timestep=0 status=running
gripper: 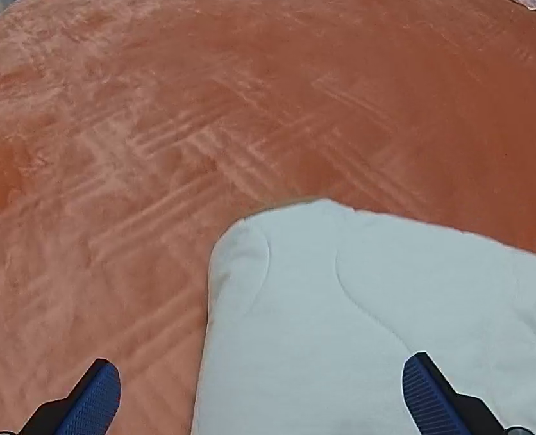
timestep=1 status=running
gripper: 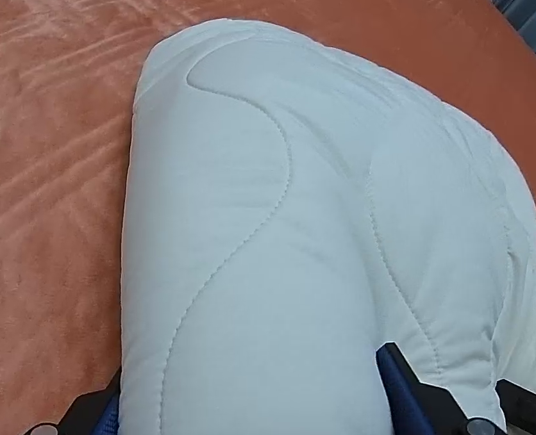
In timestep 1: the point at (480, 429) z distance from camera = 6.8 cm
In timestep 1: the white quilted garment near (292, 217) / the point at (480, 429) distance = 8.0 cm
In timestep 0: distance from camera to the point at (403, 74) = 51.4 cm
